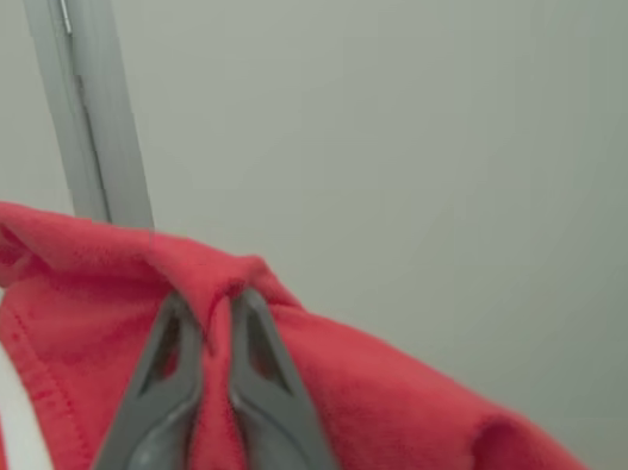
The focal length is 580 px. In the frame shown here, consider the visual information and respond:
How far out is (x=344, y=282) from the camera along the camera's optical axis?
0.688 m

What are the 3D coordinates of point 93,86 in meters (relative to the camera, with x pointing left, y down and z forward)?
(0.189, -0.129, 0.485)

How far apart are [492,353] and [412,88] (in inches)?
16.22

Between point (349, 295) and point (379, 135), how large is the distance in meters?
0.187

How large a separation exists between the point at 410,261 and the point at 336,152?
181 millimetres

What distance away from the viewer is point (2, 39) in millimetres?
439

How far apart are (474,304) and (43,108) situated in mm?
604

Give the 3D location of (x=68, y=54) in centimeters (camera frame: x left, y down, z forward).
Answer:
(20.4, -15.2, 46.8)

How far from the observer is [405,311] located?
2.475 ft

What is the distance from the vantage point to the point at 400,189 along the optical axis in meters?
0.707

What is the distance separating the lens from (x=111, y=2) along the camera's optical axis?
479 millimetres

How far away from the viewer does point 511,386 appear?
3.010ft

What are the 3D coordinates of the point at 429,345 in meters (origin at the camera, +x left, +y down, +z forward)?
(-0.150, 0.146, 0.789)

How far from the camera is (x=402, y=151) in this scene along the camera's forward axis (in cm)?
69.8

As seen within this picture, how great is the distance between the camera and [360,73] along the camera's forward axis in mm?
652

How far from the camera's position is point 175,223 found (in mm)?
544

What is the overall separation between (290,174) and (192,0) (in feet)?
0.641
